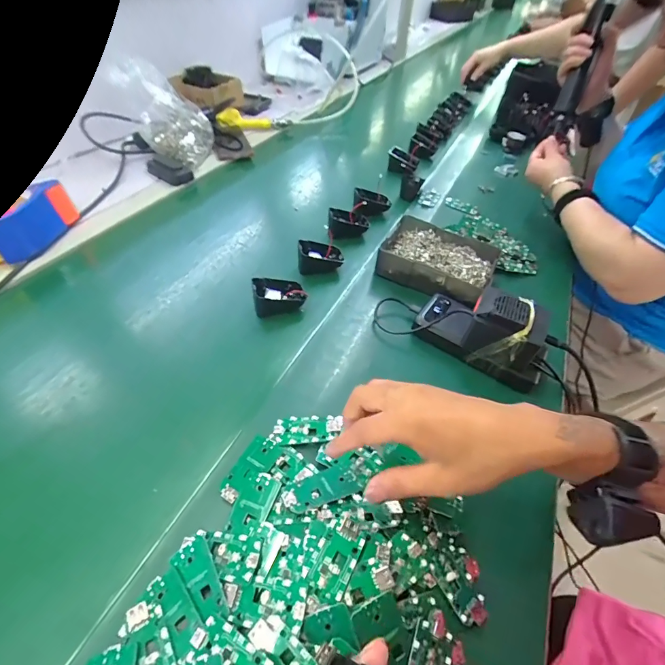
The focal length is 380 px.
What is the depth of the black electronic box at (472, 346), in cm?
45.5
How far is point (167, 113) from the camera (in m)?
0.718
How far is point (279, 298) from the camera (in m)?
0.482
